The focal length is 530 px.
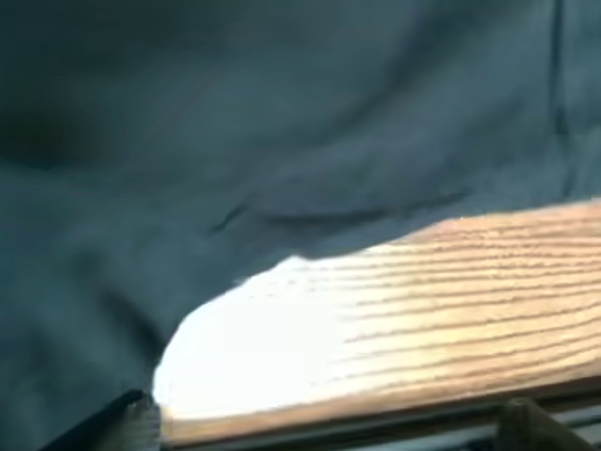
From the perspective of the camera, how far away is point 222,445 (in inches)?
8.55

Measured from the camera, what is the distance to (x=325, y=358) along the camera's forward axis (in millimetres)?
219

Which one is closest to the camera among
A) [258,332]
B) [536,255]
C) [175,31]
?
[175,31]

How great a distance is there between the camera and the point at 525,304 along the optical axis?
23.8 cm

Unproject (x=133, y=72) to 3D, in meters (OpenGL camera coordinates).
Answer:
(-0.048, 0.044, -0.158)

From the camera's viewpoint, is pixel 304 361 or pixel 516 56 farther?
pixel 304 361

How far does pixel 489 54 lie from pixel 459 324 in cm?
11.5

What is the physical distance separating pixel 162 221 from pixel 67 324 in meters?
0.047

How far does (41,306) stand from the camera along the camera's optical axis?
0.177m

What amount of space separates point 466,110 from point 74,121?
0.131 m

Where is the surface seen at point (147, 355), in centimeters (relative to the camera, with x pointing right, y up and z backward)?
(-5.5, -4.7, -19.5)

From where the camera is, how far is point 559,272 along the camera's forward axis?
0.776ft

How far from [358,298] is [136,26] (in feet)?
0.407

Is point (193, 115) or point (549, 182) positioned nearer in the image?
point (193, 115)

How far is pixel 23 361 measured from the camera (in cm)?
18.2

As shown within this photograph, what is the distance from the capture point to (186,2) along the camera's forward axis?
0.153 metres

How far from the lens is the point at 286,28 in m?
0.162

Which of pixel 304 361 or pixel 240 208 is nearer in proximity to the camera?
pixel 240 208

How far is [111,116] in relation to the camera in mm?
161

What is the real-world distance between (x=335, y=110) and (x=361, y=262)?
61 millimetres

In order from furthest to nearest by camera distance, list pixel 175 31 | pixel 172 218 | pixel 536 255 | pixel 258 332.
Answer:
1. pixel 536 255
2. pixel 258 332
3. pixel 172 218
4. pixel 175 31

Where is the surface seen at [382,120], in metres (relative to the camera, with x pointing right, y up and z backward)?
(0.029, 0.036, -0.183)

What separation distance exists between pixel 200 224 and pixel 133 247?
0.023m
